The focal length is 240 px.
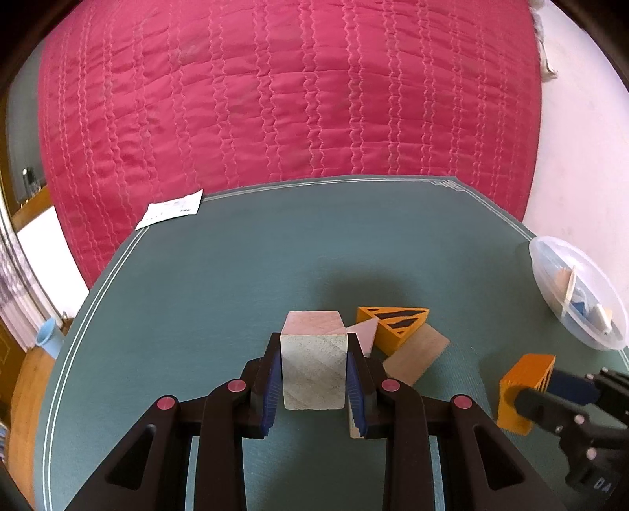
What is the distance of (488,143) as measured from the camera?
1.718ft

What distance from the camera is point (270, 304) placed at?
0.230 m

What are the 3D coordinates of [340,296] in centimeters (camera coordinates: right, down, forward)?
(2.4, 1.9, 23.4)

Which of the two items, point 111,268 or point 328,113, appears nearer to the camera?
point 111,268

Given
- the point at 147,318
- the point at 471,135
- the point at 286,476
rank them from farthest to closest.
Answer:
the point at 471,135 → the point at 147,318 → the point at 286,476

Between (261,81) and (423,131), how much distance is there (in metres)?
0.414

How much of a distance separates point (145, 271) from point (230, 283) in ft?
0.493

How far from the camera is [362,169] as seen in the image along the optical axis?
0.547 metres

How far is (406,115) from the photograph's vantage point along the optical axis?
1.549 feet

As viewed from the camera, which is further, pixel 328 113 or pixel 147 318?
pixel 328 113

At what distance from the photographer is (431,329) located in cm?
17.8

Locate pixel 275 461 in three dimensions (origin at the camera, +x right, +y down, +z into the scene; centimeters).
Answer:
(-2.6, 11.8, 12.1)

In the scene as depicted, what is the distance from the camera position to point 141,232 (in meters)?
0.377

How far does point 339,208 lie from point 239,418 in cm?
35.7

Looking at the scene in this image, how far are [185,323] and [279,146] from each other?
1.432 feet

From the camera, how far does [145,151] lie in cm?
41.3

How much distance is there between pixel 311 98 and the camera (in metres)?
0.430

